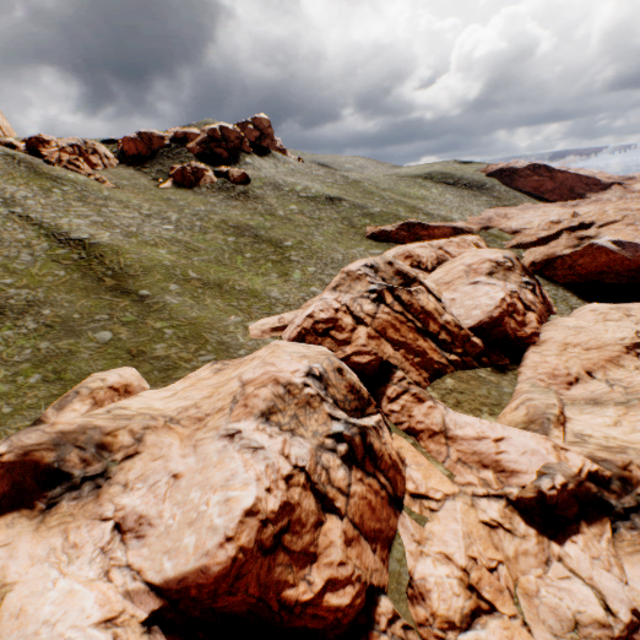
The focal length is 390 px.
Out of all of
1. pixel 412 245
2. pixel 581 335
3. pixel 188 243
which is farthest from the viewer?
pixel 412 245

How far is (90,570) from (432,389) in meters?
23.9

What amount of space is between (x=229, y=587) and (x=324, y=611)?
13.4 ft

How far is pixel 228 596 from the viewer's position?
12692 millimetres

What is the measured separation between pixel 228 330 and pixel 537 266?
42012mm

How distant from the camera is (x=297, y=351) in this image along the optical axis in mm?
23762

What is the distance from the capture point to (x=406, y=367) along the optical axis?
97.8 ft

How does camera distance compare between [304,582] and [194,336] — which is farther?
[194,336]

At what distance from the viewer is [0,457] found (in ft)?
55.3

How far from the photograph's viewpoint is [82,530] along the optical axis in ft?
51.0

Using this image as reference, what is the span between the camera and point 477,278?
132 feet

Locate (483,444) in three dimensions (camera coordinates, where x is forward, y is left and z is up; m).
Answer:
(24.09, -10.19, -7.79)

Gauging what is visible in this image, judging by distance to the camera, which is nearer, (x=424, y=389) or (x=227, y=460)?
(x=227, y=460)

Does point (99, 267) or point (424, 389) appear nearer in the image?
point (424, 389)

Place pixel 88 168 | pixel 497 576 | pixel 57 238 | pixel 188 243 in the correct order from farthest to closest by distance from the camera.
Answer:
1. pixel 88 168
2. pixel 188 243
3. pixel 57 238
4. pixel 497 576

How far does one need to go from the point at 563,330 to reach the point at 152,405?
35.1m

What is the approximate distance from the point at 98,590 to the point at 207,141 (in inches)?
2822

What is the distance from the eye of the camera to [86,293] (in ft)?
110

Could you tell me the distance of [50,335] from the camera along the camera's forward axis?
28.8 meters

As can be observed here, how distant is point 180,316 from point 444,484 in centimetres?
2411

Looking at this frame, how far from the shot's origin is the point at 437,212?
70.2m

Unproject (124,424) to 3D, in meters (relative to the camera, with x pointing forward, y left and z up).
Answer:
(19.93, 10.11, -5.45)

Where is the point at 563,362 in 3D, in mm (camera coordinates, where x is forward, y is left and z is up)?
(32664, -20272, -3592)
